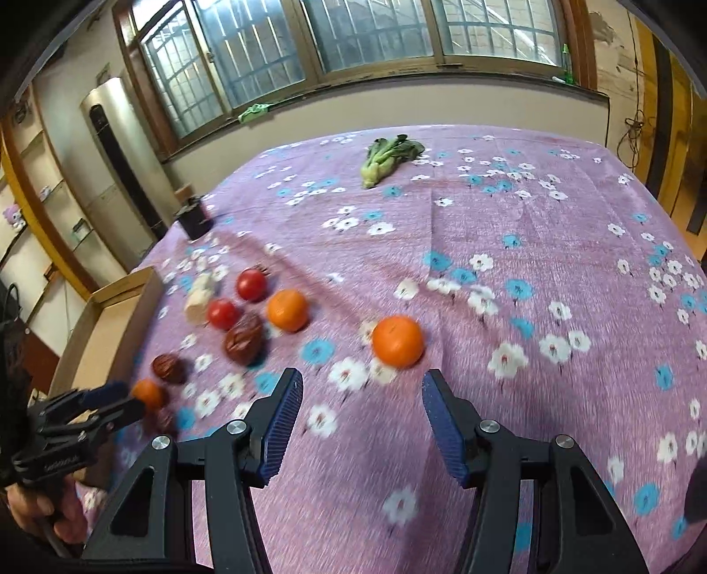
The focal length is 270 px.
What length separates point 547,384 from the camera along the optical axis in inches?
5.12

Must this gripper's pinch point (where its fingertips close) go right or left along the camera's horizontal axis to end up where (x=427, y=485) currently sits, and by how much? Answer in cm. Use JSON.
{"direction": "right", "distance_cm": 3.5}

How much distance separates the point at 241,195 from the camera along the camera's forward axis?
46.5 centimetres

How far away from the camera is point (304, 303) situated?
205 mm

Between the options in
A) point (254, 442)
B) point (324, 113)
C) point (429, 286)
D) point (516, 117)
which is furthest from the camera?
point (324, 113)

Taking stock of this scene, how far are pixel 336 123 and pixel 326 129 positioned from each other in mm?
61

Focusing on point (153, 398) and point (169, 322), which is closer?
point (153, 398)

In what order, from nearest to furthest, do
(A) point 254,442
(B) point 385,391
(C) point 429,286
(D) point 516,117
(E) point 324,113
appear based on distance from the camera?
(A) point 254,442, (B) point 385,391, (C) point 429,286, (D) point 516,117, (E) point 324,113

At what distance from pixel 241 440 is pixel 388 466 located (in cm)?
9.5

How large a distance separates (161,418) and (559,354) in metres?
0.30

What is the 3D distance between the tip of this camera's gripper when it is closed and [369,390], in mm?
42

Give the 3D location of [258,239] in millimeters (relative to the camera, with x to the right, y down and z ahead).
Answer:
(-117, -74, 291)

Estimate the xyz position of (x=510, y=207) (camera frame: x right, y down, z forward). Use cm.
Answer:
(16.5, -10.6, 25.4)

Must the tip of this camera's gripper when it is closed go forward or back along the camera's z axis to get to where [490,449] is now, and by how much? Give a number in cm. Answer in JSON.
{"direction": "back", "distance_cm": 6.5}

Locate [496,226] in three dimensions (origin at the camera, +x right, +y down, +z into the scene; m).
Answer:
(0.134, -0.077, 0.238)

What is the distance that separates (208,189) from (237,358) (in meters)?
1.96

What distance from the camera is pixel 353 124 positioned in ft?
3.56

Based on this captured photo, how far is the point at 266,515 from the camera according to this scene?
0.12 m

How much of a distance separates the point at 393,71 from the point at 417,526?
141.6 cm

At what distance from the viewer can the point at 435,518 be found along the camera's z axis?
106mm

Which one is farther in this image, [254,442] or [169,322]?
[169,322]

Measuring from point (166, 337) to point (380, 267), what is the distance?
248mm

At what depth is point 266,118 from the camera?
3.750ft

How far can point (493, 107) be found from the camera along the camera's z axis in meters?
0.82

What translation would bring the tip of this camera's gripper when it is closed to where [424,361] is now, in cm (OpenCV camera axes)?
(4.0, 0.0, 3.8)

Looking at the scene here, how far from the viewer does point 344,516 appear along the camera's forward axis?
0.384ft
